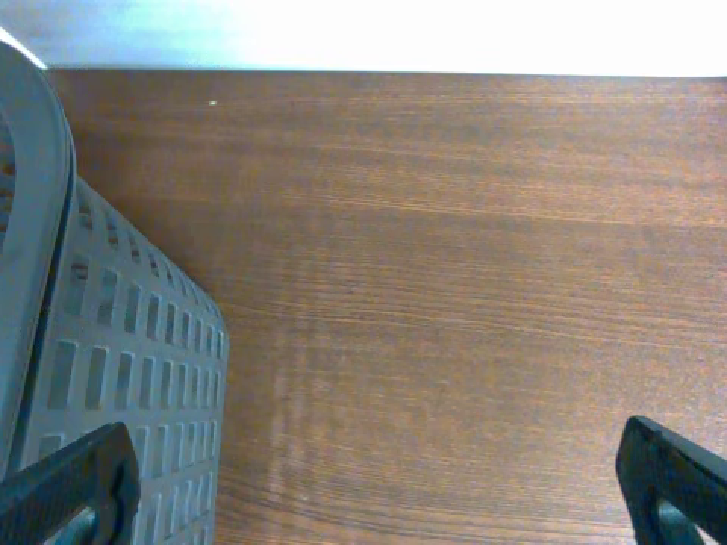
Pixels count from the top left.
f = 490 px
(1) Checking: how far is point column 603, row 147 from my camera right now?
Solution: Approximately 443 mm.
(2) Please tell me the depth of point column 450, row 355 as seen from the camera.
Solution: Approximately 413 mm.
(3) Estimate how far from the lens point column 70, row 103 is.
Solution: Approximately 540 mm.
